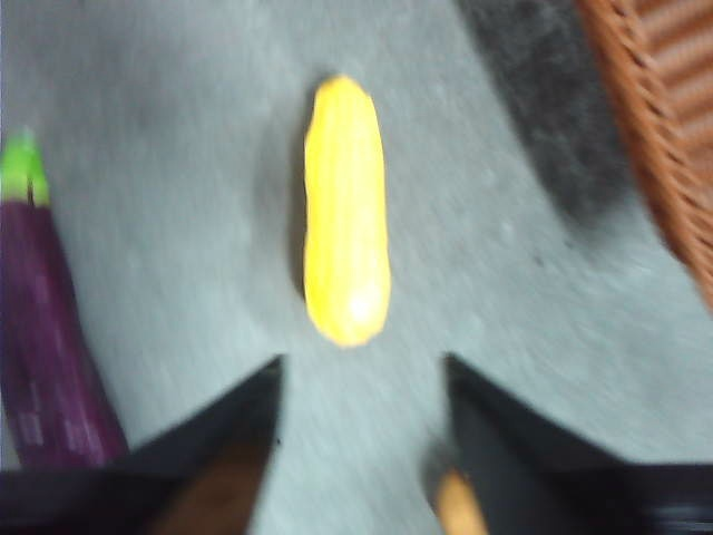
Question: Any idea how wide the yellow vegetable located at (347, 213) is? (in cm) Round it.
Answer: 4cm

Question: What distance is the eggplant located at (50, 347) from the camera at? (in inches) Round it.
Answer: 9in

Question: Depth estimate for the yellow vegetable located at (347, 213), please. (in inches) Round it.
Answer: 10in

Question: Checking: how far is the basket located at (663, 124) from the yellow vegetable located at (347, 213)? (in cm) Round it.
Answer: 17cm

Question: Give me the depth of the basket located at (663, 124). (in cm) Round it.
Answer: 25cm

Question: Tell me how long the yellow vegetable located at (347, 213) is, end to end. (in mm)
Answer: 141mm

